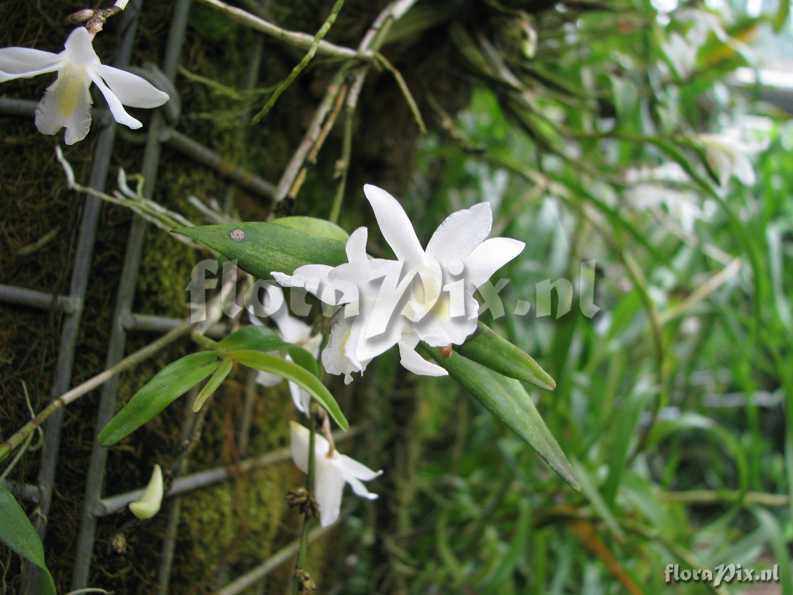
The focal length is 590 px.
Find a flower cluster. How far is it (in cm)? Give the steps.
Position in the image: (405, 287)
Edge pixels: (322, 354), (514, 240)
Apparent size = √((514 - 322)² + (354 - 240)²) = 223 px
Physical size ≈ 7.1 cm
Depth = focal length × physical size / apparent size = 590 × 7.1 / 223 = 18.8 cm
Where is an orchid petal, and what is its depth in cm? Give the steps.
Position in the image: (395, 225)
Edge pixels: (370, 184), (417, 263)
Apparent size = √((417 - 370)² + (263 - 184)²) = 92 px
Physical size ≈ 3.0 cm
Depth = focal length × physical size / apparent size = 590 × 3.0 / 92 = 19.2 cm
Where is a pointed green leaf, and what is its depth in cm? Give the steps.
Position in the image: (268, 247)
Edge pixels: (174, 232), (346, 256)
Apparent size = √((346 - 174)² + (256 - 232)²) = 174 px
Physical size ≈ 5.7 cm
Depth = focal length × physical size / apparent size = 590 × 5.7 / 174 = 19.3 cm
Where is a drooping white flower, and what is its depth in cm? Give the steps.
Position in the image: (296, 338)
Edge pixels: (278, 287), (302, 412)
Apparent size = √((302 - 278)² + (412 - 287)²) = 127 px
Physical size ≈ 5.8 cm
Depth = focal length × physical size / apparent size = 590 × 5.8 / 127 = 26.9 cm
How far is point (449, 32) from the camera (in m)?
0.395
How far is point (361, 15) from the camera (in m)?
0.374
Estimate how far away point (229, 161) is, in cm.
33.0
